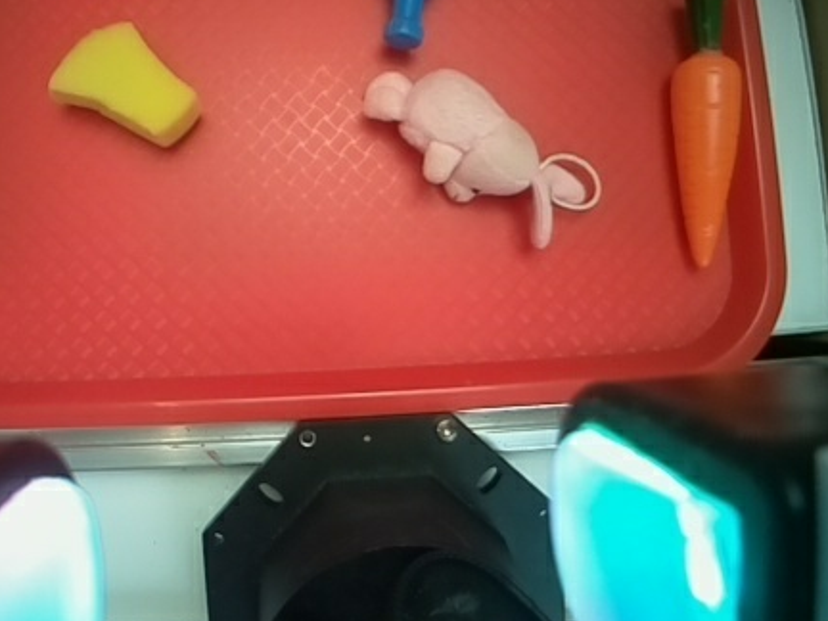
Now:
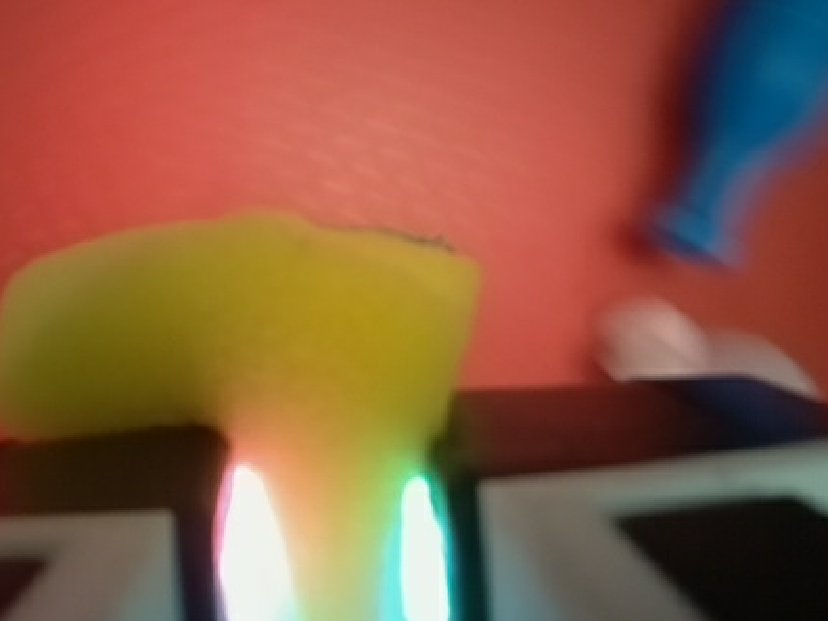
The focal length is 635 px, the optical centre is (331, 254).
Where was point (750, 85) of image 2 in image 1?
out of view
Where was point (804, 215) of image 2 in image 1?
[485, 10]
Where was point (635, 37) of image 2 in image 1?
out of view
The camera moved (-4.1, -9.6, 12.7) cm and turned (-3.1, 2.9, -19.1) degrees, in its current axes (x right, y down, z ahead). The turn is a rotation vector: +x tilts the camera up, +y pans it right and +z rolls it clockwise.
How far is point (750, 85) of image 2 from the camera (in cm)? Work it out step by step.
Match in image 1: out of view, so can't triangulate
Depth by eye ≈ 15.7 cm
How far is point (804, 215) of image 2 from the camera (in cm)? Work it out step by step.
Match in image 1: (485, 10)
Lens distortion: too large to triangulate
Depth by eye ≈ 17.8 cm
